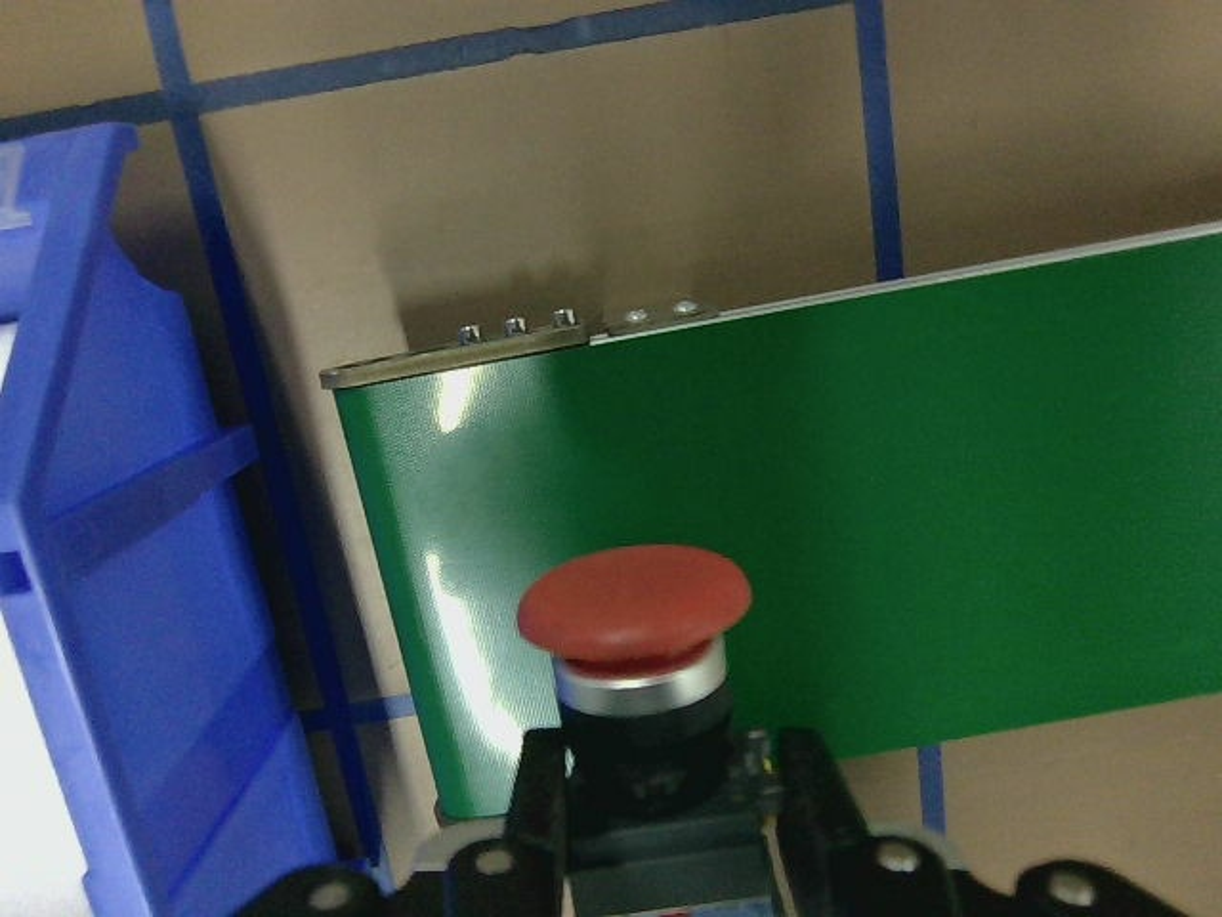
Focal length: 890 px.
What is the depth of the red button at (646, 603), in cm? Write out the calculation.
True span ≈ 4.1 cm
Edge pixels: (519, 614), (750, 595)
Span in the image = sqrt((750 - 519)^2 + (614 - 595)^2) = 232 px
Depth = focal length * true span / span in the image = 890 * 4.1 / 232 = 15.7 cm
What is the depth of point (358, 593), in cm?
35.1
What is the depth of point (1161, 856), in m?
0.39
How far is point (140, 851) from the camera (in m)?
0.22
